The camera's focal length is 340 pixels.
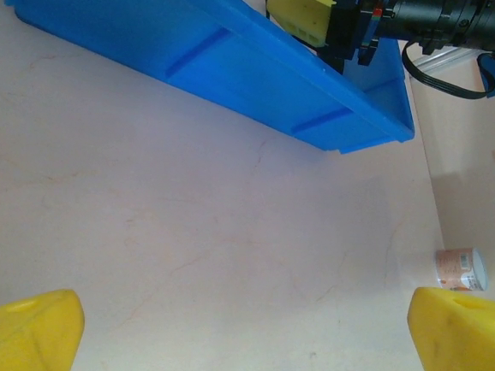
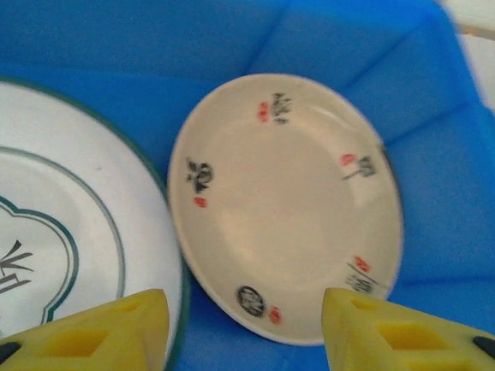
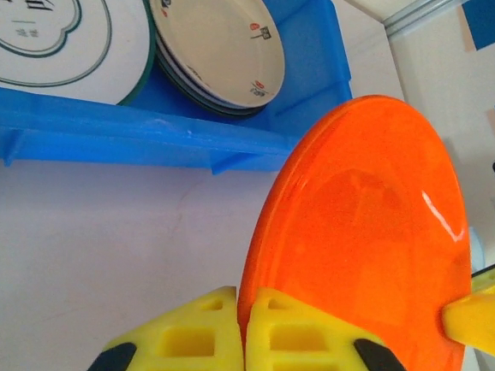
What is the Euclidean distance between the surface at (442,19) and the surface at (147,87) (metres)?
0.66 m
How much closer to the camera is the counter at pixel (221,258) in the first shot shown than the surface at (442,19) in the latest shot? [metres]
0.41 m
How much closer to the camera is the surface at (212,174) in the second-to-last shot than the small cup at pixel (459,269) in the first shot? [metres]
0.39 m
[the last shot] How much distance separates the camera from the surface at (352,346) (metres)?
0.06 m
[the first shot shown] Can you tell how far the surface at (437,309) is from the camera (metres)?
0.08 m
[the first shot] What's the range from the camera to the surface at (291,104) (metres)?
0.29 m
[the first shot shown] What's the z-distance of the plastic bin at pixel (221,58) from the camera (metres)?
0.22 m
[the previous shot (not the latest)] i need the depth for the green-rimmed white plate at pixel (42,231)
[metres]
0.15 m
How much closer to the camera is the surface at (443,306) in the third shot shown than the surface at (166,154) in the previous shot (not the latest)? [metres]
0.04 m
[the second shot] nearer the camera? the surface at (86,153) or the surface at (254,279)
The surface at (86,153)
